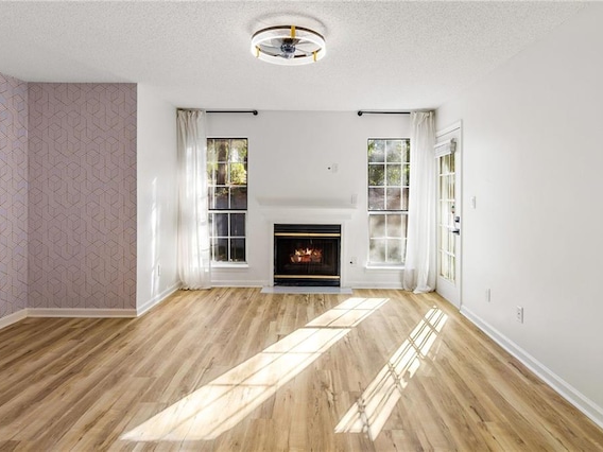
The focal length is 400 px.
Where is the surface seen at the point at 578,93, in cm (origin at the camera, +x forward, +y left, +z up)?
(247, -172, 82)

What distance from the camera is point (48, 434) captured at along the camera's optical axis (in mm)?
2056

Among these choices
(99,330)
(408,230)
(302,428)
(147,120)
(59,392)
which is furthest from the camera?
(408,230)

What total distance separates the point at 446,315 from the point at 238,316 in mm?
2269

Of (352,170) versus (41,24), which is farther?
(352,170)

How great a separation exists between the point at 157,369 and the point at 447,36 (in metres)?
3.27

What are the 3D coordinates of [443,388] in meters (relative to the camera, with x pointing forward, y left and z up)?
(2.60, -0.93, -1.07)

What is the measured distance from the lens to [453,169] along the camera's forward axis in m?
4.81

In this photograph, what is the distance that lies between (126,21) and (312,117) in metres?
3.20

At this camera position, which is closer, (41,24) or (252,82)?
(41,24)

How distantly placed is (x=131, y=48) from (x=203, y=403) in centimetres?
278

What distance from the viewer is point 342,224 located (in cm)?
567

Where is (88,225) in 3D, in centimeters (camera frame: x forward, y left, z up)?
(420, 227, 1)

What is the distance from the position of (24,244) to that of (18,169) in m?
0.78

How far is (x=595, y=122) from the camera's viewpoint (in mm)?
2305

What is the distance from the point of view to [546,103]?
2.82 m

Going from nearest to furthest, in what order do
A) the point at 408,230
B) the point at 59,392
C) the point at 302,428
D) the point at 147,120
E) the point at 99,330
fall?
the point at 302,428, the point at 59,392, the point at 99,330, the point at 147,120, the point at 408,230

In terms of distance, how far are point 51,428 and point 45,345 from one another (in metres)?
1.50

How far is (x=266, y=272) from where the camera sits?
5719 millimetres

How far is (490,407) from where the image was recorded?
2353 mm

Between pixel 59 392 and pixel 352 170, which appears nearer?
pixel 59 392

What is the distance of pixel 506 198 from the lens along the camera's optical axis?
3.41 m

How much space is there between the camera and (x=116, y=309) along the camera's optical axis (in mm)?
4218
